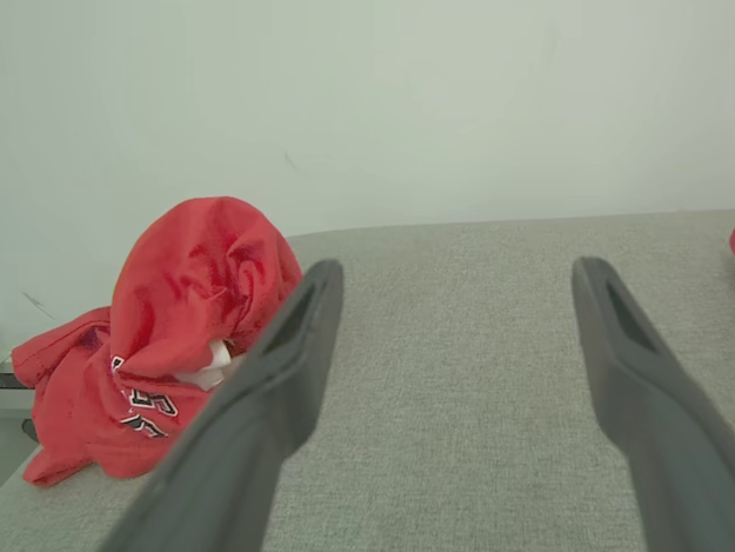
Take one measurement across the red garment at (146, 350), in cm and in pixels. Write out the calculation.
Physical span ~ 18.5 cm
Edge pixels: (41, 447), (276, 232)
Span in pixels = sqrt((276 - 41)**2 + (447 - 232)**2) = 319 px
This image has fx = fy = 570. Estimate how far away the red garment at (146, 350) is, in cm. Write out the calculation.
Distance = focal length * physical span / span in pixels = 570 * 18.5 / 319 = 33.1 cm
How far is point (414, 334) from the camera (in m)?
0.379
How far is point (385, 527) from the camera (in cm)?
26.1
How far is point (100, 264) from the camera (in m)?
0.823
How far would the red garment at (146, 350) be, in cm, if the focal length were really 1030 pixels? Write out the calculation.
Distance = focal length * physical span / span in pixels = 1030 * 18.5 / 319 = 59.7 cm
